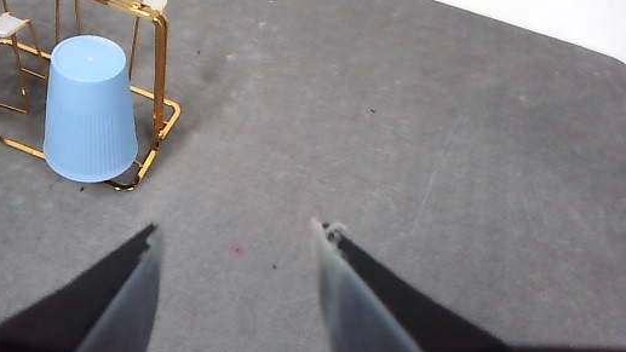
camera-to-pale blue ribbed cup at x=91, y=146 distance:
44.2 cm.
the pale blue ribbed cup at x=91, y=146 lateral position vs fingertips:
Left: 12.7 cm.
